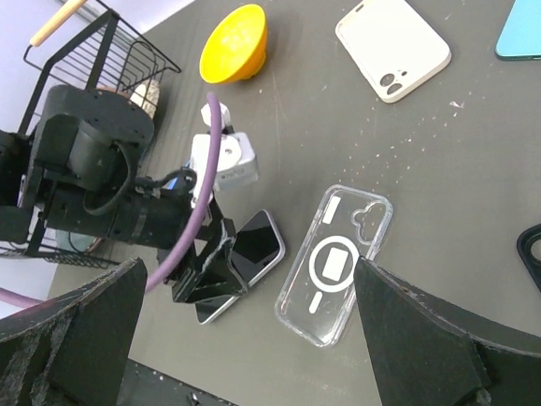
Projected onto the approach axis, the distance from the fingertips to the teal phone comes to 23.3 centimeters.
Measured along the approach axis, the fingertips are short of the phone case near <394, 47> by 31.3 centimeters.
